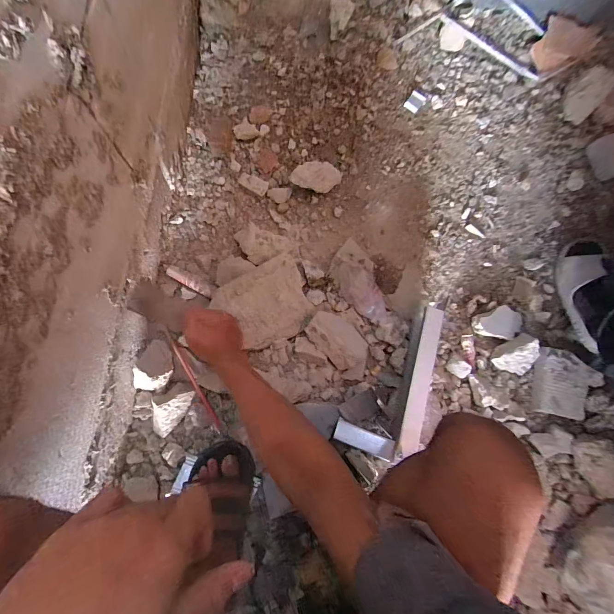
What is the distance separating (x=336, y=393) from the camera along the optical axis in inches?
25.93

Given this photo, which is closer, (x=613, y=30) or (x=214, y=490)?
(x=214, y=490)

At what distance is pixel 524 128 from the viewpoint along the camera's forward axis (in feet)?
2.736

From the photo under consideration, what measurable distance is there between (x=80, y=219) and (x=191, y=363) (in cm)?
31.1

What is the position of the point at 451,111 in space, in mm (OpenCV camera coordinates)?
(364, -490, 825)

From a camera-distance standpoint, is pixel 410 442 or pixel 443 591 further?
pixel 410 442

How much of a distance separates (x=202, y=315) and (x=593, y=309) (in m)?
0.732

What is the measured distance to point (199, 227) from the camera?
694mm

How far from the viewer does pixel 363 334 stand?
2.190 ft

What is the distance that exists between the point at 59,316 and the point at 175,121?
0.453 m

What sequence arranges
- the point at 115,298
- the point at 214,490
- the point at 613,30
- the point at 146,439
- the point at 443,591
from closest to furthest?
the point at 443,591 → the point at 115,298 → the point at 214,490 → the point at 146,439 → the point at 613,30

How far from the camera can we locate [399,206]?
30.42 inches

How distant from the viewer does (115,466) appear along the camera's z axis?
553 millimetres

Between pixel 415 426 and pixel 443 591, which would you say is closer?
pixel 443 591

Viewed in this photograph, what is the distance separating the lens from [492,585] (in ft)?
0.955

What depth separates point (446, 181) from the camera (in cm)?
79.5

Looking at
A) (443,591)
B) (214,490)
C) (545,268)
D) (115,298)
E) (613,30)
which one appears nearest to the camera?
(443,591)

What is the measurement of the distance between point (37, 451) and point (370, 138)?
0.837 m

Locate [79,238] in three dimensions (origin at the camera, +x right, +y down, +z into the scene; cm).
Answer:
(-26.6, -8.0, 38.4)

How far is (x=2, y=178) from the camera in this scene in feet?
0.884

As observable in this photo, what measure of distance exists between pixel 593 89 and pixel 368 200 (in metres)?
0.632

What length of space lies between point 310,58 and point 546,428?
985mm

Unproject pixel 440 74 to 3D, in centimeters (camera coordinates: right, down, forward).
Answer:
(33.9, -58.7, 83.0)
